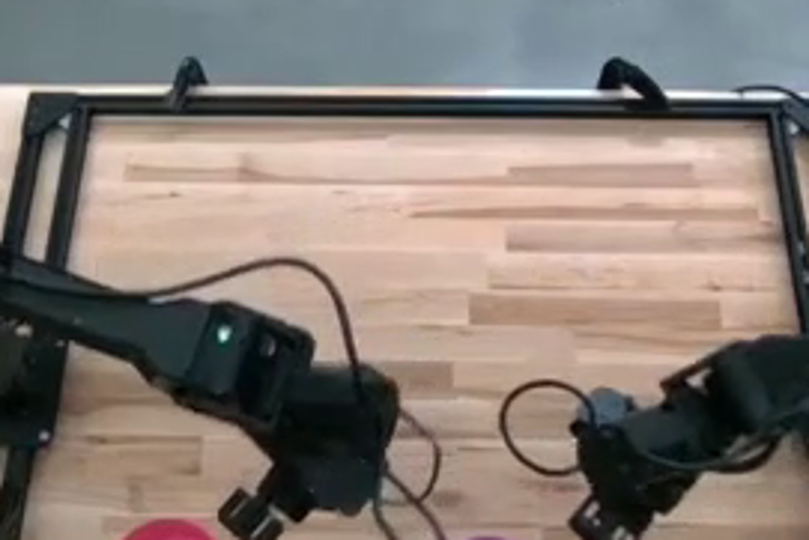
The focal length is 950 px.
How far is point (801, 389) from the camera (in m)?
0.69
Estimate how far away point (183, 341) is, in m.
0.65
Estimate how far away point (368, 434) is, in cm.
68.6
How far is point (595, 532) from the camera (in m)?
0.80
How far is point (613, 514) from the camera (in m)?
0.81
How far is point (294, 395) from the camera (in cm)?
68.1
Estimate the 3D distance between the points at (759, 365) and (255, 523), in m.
0.41
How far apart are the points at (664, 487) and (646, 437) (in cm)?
12.4
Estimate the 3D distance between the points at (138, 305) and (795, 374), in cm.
47.4
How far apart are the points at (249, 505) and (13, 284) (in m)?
0.27
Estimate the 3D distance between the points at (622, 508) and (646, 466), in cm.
11.1
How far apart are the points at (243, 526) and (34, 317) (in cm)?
24.7
